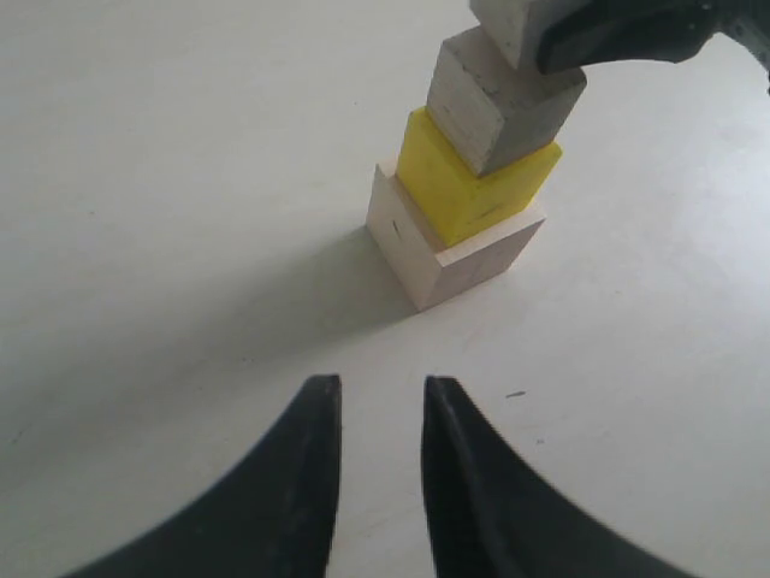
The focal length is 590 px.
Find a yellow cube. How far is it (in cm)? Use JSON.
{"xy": [461, 204], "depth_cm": 31.1}
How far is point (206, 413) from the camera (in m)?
0.37
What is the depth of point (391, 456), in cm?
37.1
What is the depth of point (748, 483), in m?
0.39
